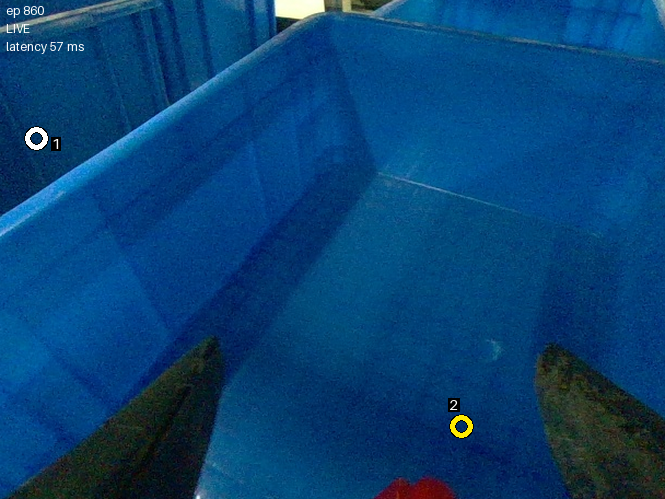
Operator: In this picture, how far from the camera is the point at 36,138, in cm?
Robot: ~47.9 centimetres
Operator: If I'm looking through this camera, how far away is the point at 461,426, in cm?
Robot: ~29.8 centimetres
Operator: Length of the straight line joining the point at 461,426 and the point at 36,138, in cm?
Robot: ~51.0 centimetres
